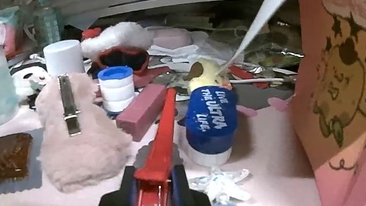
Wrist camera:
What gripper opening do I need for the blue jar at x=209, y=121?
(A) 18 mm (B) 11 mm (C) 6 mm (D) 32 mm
D
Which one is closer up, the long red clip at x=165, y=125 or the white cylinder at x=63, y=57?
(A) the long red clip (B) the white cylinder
A
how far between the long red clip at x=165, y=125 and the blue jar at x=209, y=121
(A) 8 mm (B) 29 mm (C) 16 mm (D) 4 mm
B
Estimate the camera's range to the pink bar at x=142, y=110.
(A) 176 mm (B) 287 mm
A
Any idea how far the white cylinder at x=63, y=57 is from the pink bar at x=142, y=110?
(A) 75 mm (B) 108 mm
B
